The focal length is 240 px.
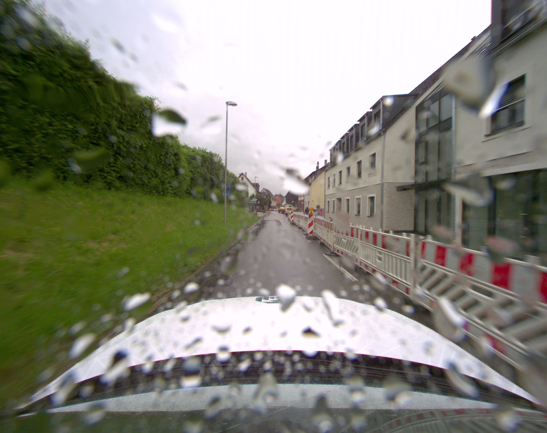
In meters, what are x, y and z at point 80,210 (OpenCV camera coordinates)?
(-4.70, -0.16, 5.71)

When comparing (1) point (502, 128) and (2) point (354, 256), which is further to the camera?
(1) point (502, 128)

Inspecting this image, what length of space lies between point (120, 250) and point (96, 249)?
0.48 metres

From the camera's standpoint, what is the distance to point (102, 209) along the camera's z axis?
629 centimetres

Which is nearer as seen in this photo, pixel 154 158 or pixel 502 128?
pixel 502 128

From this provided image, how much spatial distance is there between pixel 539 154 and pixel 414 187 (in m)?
8.24

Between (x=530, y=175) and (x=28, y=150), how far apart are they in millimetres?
14214

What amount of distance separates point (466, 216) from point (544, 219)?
2.63 metres

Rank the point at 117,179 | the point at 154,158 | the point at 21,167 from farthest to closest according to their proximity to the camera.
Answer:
the point at 154,158 > the point at 117,179 > the point at 21,167

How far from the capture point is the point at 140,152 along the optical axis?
33.1 ft

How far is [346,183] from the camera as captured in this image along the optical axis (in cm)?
2166

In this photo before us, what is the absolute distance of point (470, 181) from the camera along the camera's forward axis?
842 cm

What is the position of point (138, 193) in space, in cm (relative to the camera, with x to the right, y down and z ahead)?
(-575, -97, 995)

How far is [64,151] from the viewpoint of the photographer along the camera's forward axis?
671 cm

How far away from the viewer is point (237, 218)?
68.1ft

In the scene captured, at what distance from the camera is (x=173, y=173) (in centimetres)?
1339

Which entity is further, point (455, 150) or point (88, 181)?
point (455, 150)

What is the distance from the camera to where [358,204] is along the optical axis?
1901 cm

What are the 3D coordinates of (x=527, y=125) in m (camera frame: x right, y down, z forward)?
(6.63, -2.35, 6.14)

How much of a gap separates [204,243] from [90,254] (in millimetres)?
3711

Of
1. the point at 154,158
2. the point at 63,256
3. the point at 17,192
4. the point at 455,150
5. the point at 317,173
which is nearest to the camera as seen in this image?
the point at 63,256

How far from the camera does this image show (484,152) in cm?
743

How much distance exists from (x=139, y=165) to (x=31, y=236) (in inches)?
286
